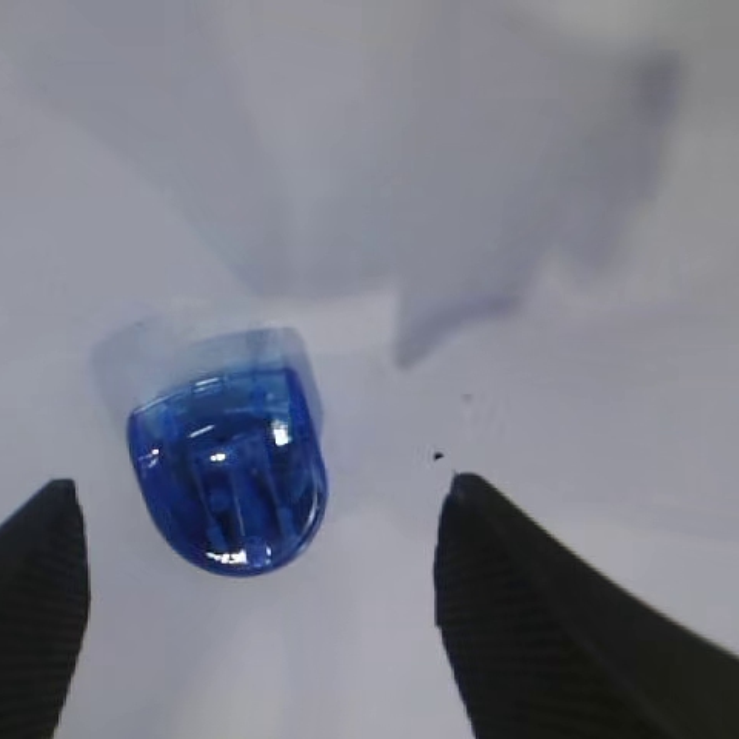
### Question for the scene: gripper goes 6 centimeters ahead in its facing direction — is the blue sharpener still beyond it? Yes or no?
No.

